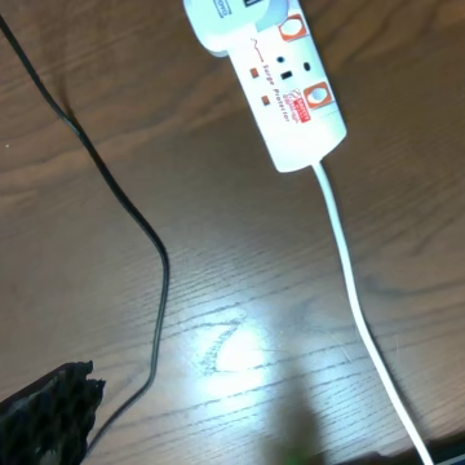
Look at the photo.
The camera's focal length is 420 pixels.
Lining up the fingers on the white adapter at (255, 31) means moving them 22 millimetres left and 77 millimetres up.
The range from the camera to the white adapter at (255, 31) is 292 millimetres.
